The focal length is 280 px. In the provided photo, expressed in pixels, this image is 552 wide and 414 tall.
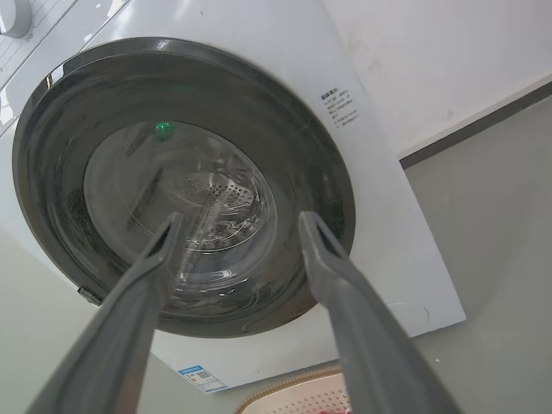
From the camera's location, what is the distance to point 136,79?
300 mm

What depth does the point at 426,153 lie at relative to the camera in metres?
1.020

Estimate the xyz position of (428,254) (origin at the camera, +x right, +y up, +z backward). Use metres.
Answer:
(0.242, -0.076, -0.483)

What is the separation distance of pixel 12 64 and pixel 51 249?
0.928ft

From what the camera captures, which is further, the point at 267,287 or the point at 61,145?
the point at 267,287

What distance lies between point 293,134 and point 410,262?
309 mm

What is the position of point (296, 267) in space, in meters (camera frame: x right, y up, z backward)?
(0.031, -0.092, -0.442)

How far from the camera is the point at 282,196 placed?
391 mm

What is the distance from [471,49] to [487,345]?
2.591 feet

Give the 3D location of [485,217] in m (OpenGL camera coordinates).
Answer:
(0.511, -0.025, -0.748)

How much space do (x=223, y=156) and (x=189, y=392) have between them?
748 millimetres

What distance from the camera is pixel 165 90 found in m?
0.311

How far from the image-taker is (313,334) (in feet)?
1.932

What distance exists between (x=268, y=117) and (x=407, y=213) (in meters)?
0.258

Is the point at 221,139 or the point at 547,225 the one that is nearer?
the point at 221,139

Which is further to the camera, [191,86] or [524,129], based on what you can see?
[524,129]

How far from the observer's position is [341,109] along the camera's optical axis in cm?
35.5

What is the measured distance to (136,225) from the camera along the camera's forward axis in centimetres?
48.8

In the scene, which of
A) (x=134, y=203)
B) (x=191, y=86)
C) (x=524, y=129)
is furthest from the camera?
(x=524, y=129)

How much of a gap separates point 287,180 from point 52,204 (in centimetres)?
36.2

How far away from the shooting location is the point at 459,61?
87.1 cm

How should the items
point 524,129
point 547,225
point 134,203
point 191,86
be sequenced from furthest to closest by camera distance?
point 524,129 > point 547,225 > point 134,203 > point 191,86

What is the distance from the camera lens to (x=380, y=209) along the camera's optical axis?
0.432 m
